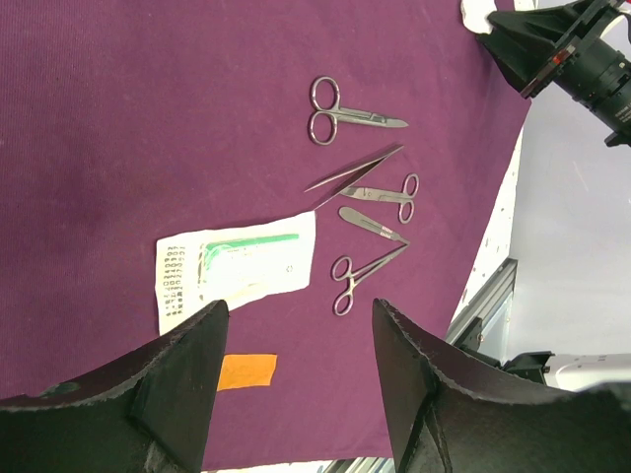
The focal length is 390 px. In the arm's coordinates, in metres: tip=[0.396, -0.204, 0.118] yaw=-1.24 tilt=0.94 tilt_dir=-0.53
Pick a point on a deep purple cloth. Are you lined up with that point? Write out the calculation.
Deep purple cloth: at (154, 115)
Spot straight below the gripper: (174, 247)
Error right in the picture ≈ -0.004 m
Error up in the picture ≈ 0.070 m
Picture right, in the arm's axes = (cos(yaw), sin(yaw)) = (cos(-1.24), sin(-1.24)) = (0.325, -0.946)
Picture up, in the arm's axes = (-sin(yaw), cos(yaw)) = (0.946, 0.325)
Move = error right · picture right + error up · picture up = -0.004 · (0.325, -0.946) + 0.070 · (0.946, 0.325) = (0.065, 0.027) m
Goal = tip + move = (0.396, -0.204) + (0.065, 0.027) = (0.461, -0.177) m
Length of the move = √(0.065² + 0.027²) = 0.070 m
Lined up (within 0.02 m)? 0.070 ≥ 0.02, so no
